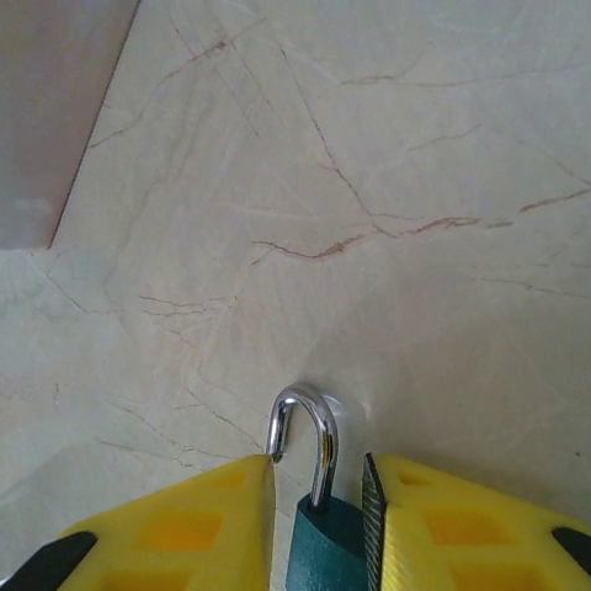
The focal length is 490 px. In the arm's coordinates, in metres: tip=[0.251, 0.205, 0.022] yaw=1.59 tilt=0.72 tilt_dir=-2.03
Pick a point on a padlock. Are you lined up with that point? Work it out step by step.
Padlock: at (326, 544)
Spot straight below the gripper: (346, 461)
Error right in the picture ≈ 0.001 m
Error up in the picture ≈ -0.015 m
Picture right, in the arm's axes = (cos(yaw), sin(yaw)) = (cos(1.59), sin(1.59)) = (-0.019, 1.000)
Picture up, in the arm's axes = (-sin(yaw), cos(yaw)) = (-1.000, -0.019)
Move = error right × picture right + error up × picture up = 0.001 × (-0.019, 1.000) + (-0.015) × (-1.000, -0.019) = (0.015, 0.001) m
Target = tip + move = (0.251, 0.205) + (0.015, 0.001) = (0.266, 0.206) m
Distance to move = √(0.015² + 0.001²) = 0.015 m
Lined up (within 0.02 m)? 0.015 < 0.02, so yes
